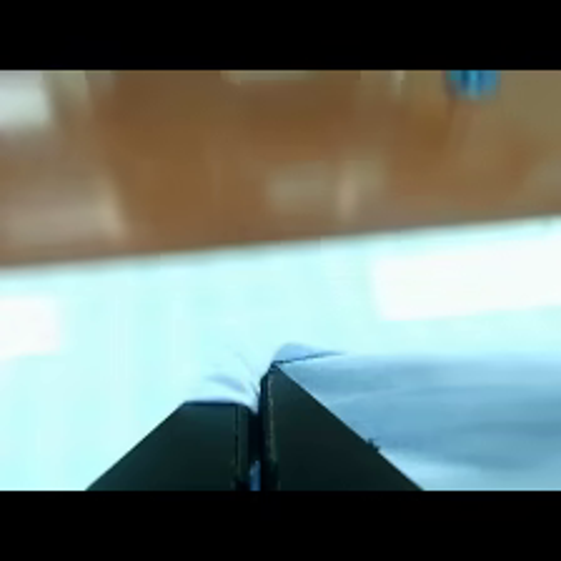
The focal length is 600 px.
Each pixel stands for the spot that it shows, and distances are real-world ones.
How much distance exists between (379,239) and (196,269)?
27.4 centimetres

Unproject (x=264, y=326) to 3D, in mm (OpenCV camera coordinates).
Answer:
(4, 49, 798)

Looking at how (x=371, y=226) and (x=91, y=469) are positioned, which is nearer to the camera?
(x=91, y=469)

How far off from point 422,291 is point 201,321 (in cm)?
30.7

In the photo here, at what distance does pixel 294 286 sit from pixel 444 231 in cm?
25.1

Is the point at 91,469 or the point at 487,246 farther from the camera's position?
the point at 487,246

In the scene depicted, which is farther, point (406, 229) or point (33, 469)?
point (406, 229)

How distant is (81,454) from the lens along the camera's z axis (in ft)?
2.257

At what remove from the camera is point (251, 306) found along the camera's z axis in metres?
0.818

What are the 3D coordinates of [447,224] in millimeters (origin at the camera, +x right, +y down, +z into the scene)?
(280, -100, 909)

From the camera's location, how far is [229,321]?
2.633 ft

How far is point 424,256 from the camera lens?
2.872 feet

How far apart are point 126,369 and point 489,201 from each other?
1.936 ft

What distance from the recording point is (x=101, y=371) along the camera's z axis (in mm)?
756

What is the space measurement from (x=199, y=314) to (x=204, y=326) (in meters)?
0.022

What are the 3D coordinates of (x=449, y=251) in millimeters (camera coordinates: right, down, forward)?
(275, -57, 881)

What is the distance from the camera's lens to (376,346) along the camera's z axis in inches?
30.59

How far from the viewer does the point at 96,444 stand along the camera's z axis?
0.694 m

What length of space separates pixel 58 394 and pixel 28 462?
88 mm

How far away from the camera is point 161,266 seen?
0.861m

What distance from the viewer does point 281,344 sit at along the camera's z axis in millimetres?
781
